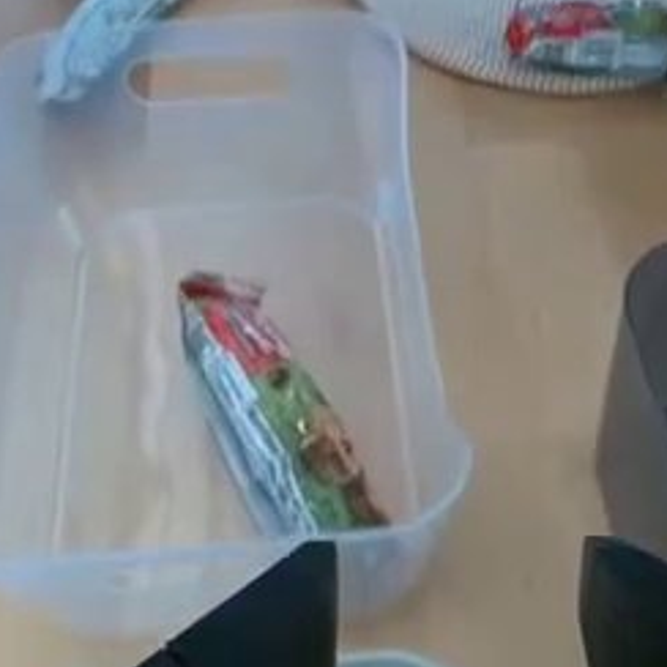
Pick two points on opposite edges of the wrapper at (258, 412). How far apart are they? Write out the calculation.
Real size ≈ 3.6 cm
Edges: (218, 432), (314, 387)
Size in pixels = √((314 - 218)² + (432 - 387)²) = 106 px
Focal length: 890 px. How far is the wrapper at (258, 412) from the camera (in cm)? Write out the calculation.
Distance from the camera = focal length × real size / size in pixels = 890 × 3.6 / 106 = 30.2 cm
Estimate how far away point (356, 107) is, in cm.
33.7
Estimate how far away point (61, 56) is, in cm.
31.6
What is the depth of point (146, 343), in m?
0.332
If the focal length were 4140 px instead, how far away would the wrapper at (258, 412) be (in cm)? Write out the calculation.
Distance from the camera = focal length × real size / size in pixels = 4140 × 3.6 / 106 = 140.6 cm
